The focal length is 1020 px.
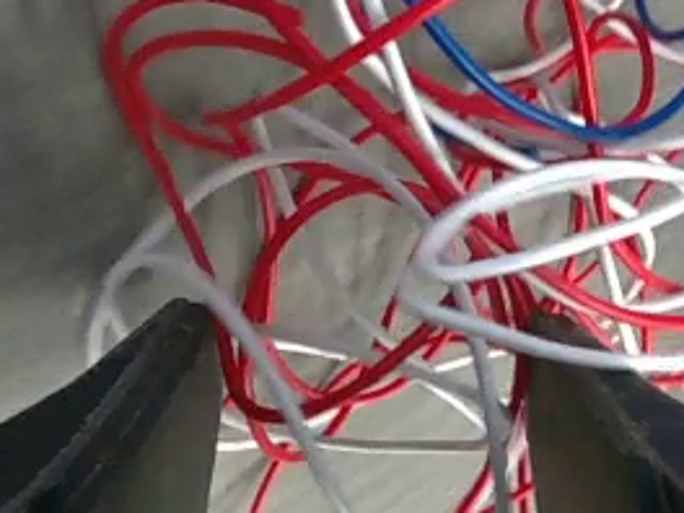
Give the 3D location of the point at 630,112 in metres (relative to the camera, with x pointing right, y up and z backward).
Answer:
(0.061, 0.031, -0.212)

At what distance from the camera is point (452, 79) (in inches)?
6.80

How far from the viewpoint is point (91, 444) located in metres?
0.093

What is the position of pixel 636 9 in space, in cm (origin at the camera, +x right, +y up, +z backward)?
(5.7, 4.8, -19.2)

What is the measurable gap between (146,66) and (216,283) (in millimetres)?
34

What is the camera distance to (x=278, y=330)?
0.567ft

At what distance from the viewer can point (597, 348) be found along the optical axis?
11.8 cm

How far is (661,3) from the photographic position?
201 mm

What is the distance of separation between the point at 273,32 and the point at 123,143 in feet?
0.086

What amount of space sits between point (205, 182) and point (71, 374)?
3.6 centimetres

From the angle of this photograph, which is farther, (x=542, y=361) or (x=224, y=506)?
(x=224, y=506)

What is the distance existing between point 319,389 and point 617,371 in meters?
0.082

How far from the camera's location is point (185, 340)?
127 mm

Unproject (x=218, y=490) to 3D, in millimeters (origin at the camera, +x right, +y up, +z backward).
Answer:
(-22, -43, -190)

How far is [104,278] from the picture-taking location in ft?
0.487

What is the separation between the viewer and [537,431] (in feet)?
0.432

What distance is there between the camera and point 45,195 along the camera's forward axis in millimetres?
135

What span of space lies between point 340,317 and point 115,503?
0.321 feet

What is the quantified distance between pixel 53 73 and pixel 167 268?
35 mm

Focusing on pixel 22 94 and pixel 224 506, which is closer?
pixel 22 94
